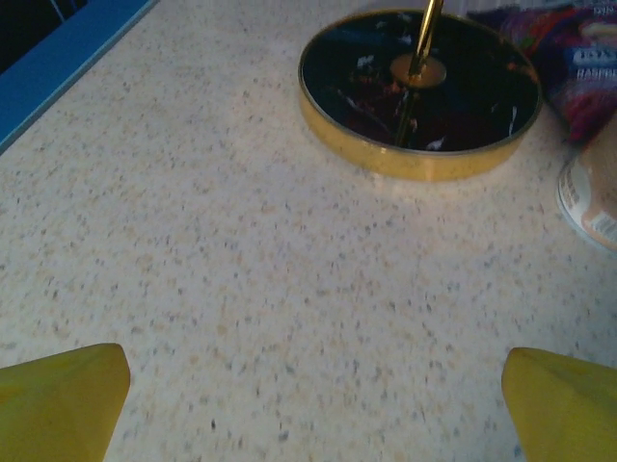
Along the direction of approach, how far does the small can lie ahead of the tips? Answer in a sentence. Measured along the approach axis, the fingertips are short of the small can by 113mm.
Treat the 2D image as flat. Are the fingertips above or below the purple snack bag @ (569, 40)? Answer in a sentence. In the 2D image, the fingertips are below the purple snack bag @ (569, 40).
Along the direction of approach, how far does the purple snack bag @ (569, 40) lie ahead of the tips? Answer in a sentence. Measured along the approach axis, the fingertips are short of the purple snack bag by 199mm.
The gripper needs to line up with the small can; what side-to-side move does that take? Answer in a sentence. The left/right gap between the gripper fingers and the small can measures 138mm to the right.
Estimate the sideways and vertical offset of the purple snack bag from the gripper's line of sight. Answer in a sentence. The in-plane displacement between the gripper axis and the purple snack bag amounts to 160mm to the right and 73mm up.
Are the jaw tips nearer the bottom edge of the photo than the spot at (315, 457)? No.
